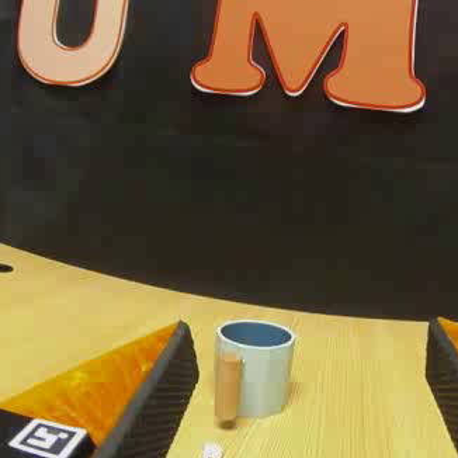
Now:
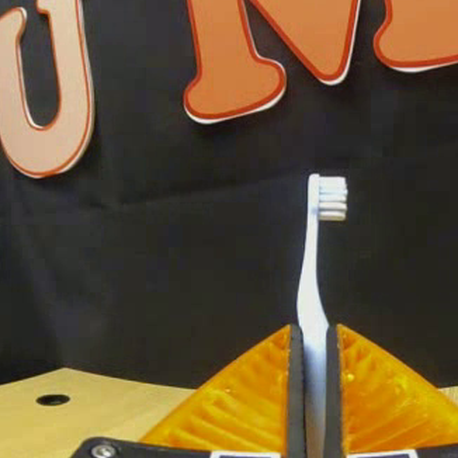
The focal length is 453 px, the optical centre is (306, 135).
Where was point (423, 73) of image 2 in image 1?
[346, 108]
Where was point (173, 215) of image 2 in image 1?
[148, 144]
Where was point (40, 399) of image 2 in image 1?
out of view
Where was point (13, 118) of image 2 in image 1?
[38, 30]
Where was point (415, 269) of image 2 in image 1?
[295, 219]
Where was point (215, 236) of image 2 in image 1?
[174, 166]
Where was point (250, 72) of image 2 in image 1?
[242, 69]
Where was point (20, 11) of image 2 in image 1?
out of view
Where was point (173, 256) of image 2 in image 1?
[137, 172]
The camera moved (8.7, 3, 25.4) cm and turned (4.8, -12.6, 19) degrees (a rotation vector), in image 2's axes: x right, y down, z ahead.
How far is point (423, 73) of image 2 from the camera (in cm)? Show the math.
Match in image 1: (346, 108)
Lens distortion: too large to triangulate
Depth by eye ≈ 41.2 cm
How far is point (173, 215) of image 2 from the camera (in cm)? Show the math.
Match in image 1: (148, 144)
Lens distortion: too large to triangulate
Depth by eye ≈ 52.3 cm
